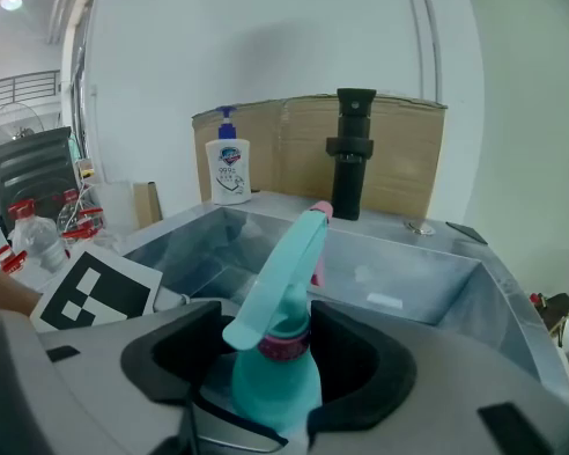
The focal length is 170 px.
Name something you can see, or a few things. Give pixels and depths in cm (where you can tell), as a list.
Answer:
- pink collar [285, 345]
- soap dispenser [228, 166]: 27.5 cm
- black faucet [352, 153]

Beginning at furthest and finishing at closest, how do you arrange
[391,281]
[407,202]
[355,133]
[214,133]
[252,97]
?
[214,133] → [252,97] → [407,202] → [391,281] → [355,133]

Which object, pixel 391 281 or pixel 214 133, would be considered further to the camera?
pixel 214 133

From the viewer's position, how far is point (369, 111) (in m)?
0.20

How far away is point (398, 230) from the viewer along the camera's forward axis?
0.24 meters

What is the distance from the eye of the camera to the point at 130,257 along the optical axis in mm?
165

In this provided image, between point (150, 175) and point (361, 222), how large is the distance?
2.829 feet

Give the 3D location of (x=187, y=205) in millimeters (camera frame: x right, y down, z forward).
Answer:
(-370, -82, 602)

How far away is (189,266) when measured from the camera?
0.26 m

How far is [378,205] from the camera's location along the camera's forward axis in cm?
32.4

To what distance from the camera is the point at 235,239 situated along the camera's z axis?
0.33m

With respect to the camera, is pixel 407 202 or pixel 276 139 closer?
pixel 407 202

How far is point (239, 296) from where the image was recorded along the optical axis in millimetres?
290

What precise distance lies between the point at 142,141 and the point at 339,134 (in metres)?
0.85

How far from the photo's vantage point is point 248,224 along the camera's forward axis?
297 mm

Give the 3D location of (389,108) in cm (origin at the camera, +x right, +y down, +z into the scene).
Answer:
(19.2, -20.7, 25.0)

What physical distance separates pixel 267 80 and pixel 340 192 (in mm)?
319

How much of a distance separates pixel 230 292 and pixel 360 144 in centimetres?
30.5
